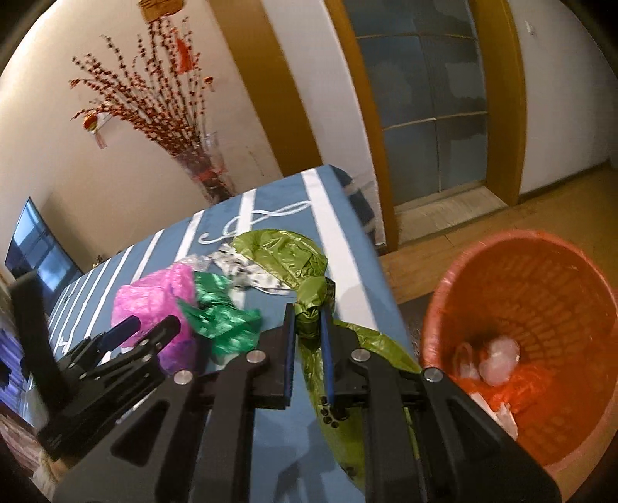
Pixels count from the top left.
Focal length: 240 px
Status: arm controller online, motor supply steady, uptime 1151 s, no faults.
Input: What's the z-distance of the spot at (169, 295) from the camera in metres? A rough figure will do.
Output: approximately 0.22 m
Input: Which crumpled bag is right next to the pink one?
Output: The dark green crumpled bag is right next to the pink one.
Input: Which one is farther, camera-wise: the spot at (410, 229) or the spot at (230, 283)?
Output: the spot at (410, 229)
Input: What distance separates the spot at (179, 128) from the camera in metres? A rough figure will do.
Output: approximately 0.45 m
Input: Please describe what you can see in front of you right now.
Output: My black gripper is holding a yellow-green plastic bag over a striped table with other crumpled bags and a vase of red-budded branches, with an orange basket to the right.
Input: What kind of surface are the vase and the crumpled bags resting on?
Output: They are on a table with a blue and white striped covering.
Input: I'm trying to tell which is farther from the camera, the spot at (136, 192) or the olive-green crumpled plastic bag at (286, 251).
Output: the spot at (136, 192)
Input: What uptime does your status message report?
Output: 1151 s
